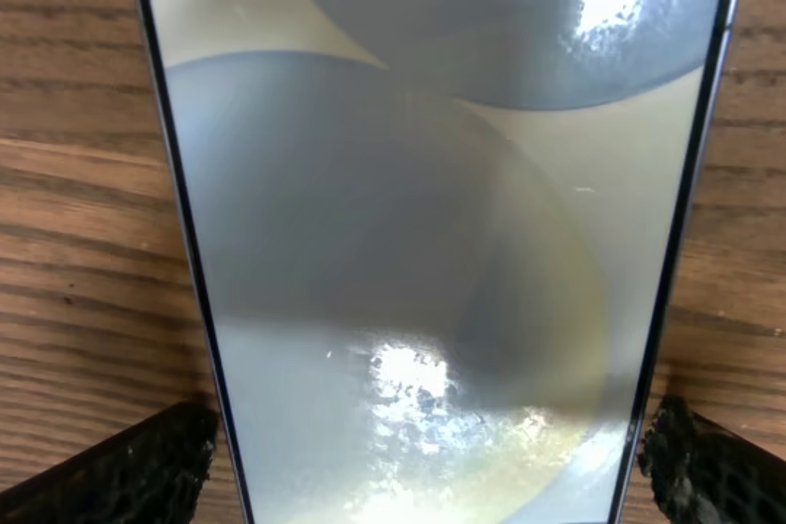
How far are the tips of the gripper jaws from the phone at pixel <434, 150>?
5.6 centimetres
